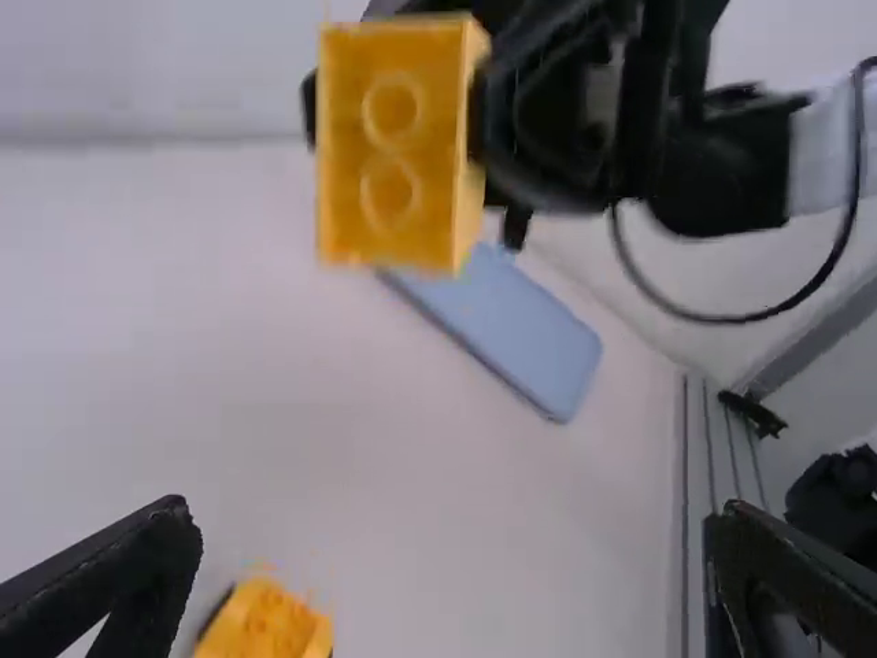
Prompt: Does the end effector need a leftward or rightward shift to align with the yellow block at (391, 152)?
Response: left

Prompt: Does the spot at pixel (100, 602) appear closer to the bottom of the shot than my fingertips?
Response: yes

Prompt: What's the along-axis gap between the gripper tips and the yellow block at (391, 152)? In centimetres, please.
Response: 4.6

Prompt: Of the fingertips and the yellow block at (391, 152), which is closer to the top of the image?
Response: the yellow block at (391, 152)

